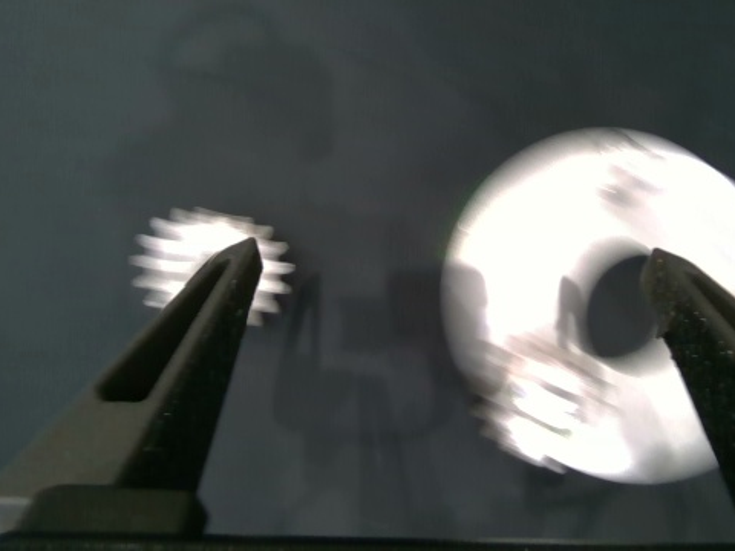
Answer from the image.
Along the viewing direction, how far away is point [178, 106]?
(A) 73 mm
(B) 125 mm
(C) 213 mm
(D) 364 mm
(C) 213 mm
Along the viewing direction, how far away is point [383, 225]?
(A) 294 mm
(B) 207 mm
(B) 207 mm
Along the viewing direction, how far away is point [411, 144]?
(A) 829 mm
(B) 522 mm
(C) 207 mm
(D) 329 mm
(C) 207 mm
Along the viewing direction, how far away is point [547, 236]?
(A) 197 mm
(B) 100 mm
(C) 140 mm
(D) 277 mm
(A) 197 mm
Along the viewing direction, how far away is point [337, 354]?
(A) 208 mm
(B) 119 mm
(A) 208 mm
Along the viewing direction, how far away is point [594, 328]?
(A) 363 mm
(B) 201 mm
(B) 201 mm
